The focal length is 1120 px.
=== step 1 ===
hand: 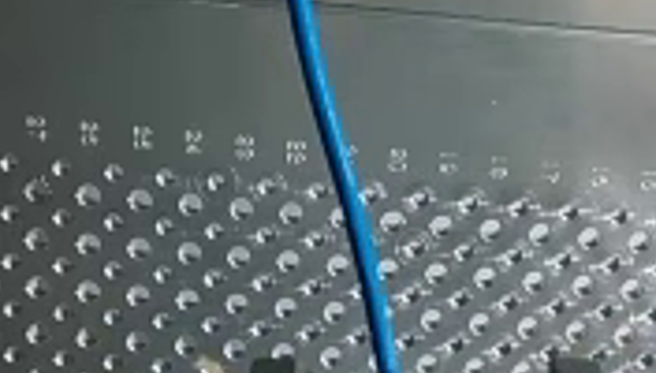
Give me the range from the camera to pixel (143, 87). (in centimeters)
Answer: As far as I can tell, pixel (143, 87) is 44 cm from the camera.
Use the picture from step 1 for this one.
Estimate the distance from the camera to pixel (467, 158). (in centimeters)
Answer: Looking through the camera, pixel (467, 158) is about 44 cm away.
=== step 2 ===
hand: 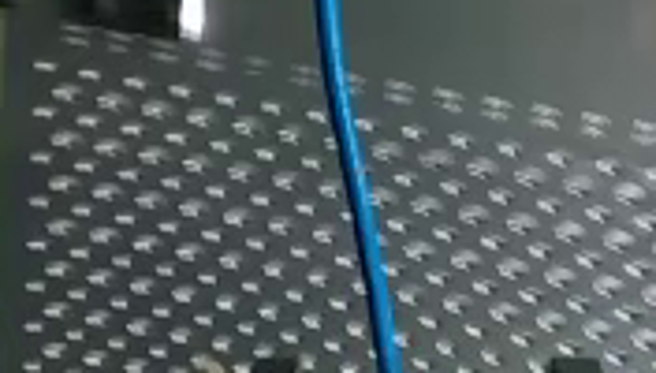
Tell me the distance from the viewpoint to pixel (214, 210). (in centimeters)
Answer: Measured from the camera, pixel (214, 210) is 49 cm away.
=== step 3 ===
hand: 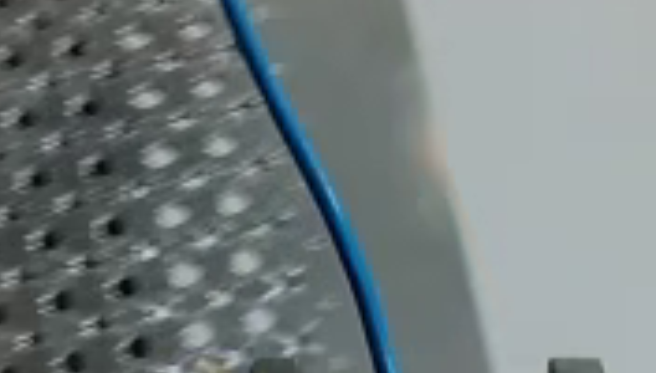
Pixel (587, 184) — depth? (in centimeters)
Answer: The distance between the lens and pixel (587, 184) is 39 cm.
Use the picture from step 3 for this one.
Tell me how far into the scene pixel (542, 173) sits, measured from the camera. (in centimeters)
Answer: Measured from the camera, pixel (542, 173) is 39 cm away.
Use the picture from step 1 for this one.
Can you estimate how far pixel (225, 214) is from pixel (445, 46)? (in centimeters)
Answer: Straight-line distance, pixel (445, 46) to pixel (225, 214): 11 cm.
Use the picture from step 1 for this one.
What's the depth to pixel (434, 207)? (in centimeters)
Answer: The distance between the lens and pixel (434, 207) is 44 cm.
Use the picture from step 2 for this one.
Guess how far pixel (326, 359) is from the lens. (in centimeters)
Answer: The camera sees pixel (326, 359) at a depth of 49 cm.
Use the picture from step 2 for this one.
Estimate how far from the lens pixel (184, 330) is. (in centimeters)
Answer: The distance from the camera to pixel (184, 330) is 51 cm.
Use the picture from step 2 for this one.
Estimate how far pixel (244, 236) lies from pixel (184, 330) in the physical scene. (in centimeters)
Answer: The direct distance between pixel (184, 330) and pixel (244, 236) works out to 5 cm.
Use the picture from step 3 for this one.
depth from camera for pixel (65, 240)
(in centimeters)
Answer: The camera depth at pixel (65, 240) is 36 cm.
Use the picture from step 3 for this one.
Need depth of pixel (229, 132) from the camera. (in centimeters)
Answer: Seen from the camera, pixel (229, 132) lies at a depth of 38 cm.
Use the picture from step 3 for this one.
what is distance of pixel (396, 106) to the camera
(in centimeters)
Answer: The z-distance from the camera to pixel (396, 106) is 38 cm.
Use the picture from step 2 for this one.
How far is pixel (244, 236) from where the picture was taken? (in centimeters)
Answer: The distance from the camera to pixel (244, 236) comes out to 49 cm.
